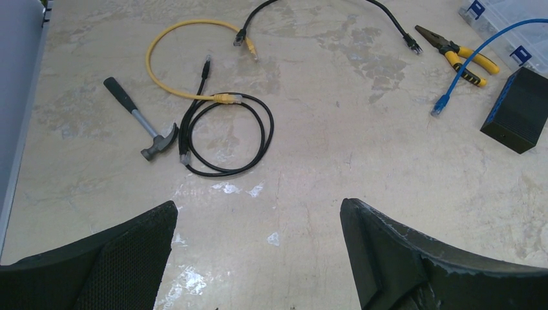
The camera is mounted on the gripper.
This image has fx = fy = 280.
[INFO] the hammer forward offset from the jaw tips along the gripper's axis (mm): 197
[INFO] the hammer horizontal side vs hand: left
